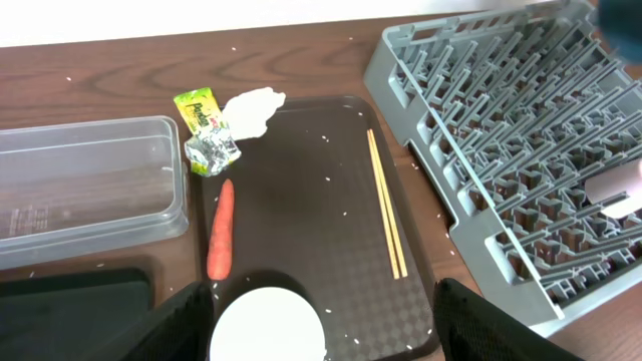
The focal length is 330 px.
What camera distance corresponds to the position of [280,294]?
0.369m

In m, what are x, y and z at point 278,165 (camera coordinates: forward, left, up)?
(0.490, 0.068, 0.023)

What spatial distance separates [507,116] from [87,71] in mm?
713

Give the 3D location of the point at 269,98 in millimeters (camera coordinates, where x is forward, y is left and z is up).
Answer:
(509, 85, 128)

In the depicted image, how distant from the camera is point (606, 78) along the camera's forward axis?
2.035 feet

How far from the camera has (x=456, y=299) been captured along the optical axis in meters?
0.082

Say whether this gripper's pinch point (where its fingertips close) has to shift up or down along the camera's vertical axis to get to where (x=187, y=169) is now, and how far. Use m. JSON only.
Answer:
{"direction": "up", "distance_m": 0.049}

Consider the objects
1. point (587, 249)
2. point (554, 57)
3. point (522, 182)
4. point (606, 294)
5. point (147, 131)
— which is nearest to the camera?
point (147, 131)

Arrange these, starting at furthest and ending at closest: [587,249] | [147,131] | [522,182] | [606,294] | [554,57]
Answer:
[554,57] → [522,182] → [587,249] → [606,294] → [147,131]

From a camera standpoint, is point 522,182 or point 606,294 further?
point 522,182

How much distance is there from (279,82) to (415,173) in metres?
0.279

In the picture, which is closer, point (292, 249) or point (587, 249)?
point (292, 249)

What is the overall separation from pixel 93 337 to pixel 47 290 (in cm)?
8.0

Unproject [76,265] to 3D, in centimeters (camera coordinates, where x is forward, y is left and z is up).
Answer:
(39.2, 30.0, -10.2)

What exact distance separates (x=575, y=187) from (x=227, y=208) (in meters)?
0.560

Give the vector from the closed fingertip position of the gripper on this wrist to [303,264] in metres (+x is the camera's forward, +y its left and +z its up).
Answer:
(0.336, 0.026, -0.076)

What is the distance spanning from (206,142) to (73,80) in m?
0.249

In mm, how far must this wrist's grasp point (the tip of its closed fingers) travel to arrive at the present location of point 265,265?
345

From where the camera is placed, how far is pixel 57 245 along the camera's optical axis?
1.124 ft

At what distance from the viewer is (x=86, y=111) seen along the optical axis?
19.12 inches

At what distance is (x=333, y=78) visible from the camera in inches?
23.13

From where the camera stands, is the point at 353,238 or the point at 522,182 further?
the point at 522,182

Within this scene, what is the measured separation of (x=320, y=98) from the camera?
0.556 metres

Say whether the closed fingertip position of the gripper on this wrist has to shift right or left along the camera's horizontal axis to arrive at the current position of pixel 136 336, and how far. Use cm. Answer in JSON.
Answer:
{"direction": "left", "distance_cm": 3.4}

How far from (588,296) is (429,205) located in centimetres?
23.8

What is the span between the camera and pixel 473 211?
0.439 meters

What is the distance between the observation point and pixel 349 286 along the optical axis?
42.8cm
